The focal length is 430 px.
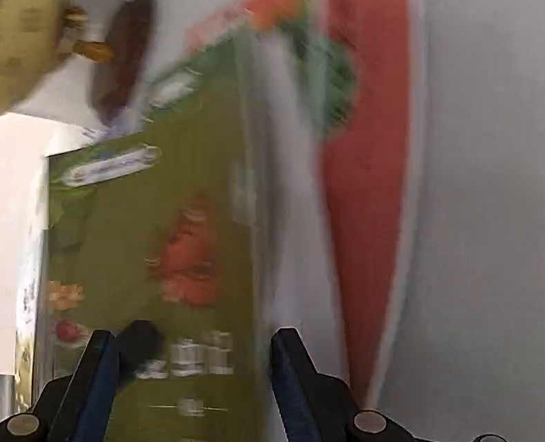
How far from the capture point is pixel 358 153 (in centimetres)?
13.8

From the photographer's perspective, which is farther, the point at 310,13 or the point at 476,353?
the point at 310,13

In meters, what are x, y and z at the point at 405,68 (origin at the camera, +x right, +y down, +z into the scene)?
(0.044, -0.048, 0.126)

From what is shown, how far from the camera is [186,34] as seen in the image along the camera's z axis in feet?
0.887

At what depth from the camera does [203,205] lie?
168 millimetres

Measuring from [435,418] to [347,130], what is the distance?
0.094m

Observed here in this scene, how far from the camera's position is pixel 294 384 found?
0.095m

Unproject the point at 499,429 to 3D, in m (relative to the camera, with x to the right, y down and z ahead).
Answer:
(0.060, 0.050, 0.087)

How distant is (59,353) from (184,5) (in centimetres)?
25.4

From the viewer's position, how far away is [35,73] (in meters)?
0.294

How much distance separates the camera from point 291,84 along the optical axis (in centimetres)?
16.5

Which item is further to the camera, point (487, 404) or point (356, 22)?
point (356, 22)

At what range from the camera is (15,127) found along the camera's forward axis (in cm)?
160.6

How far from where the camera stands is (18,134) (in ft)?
5.272

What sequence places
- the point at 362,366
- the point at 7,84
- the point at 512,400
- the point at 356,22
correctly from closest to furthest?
the point at 512,400
the point at 362,366
the point at 356,22
the point at 7,84

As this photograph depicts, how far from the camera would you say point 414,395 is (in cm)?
10.8

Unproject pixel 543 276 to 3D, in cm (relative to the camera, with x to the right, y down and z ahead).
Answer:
(6.7, 1.2, 8.8)

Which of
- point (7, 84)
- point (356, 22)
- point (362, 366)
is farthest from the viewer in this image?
point (7, 84)

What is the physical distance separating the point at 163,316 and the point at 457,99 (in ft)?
0.431

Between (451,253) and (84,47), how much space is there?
370 millimetres

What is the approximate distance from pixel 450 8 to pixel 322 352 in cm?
11.7

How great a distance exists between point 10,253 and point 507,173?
1773 mm

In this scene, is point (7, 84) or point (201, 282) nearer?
point (201, 282)
